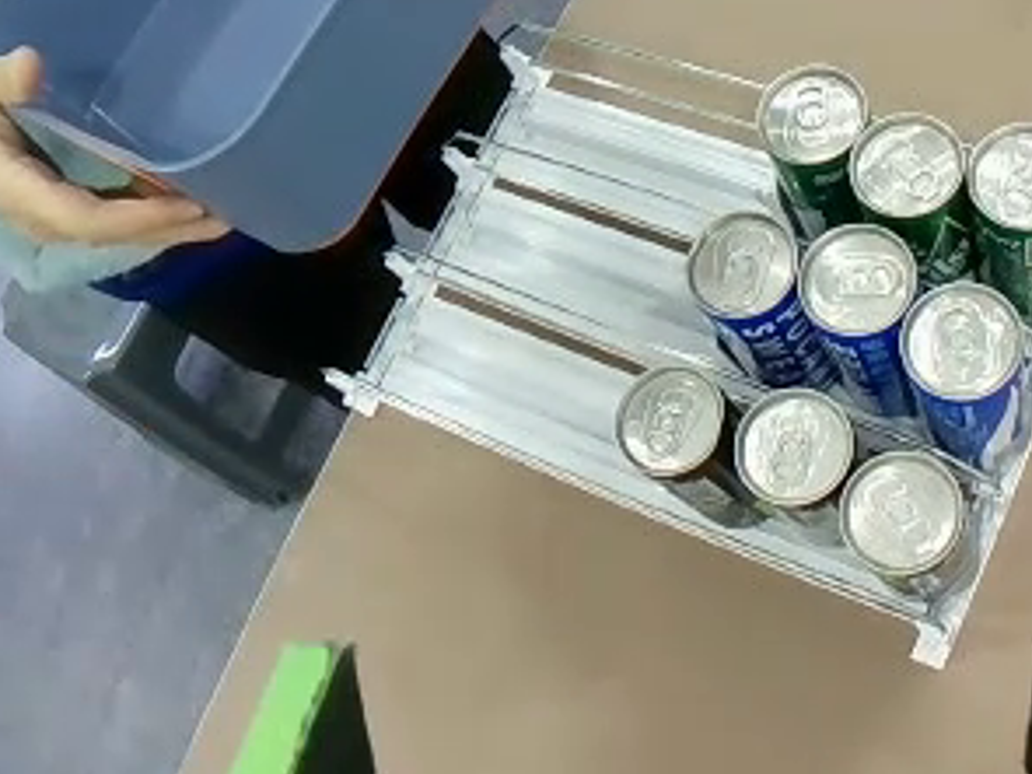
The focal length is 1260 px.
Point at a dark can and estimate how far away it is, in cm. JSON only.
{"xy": [746, 253], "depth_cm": 55.5}
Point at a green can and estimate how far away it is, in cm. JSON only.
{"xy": [1026, 169], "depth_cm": 53.4}
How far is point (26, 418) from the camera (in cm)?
191.5
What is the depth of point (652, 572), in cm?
65.2
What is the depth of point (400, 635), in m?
0.67
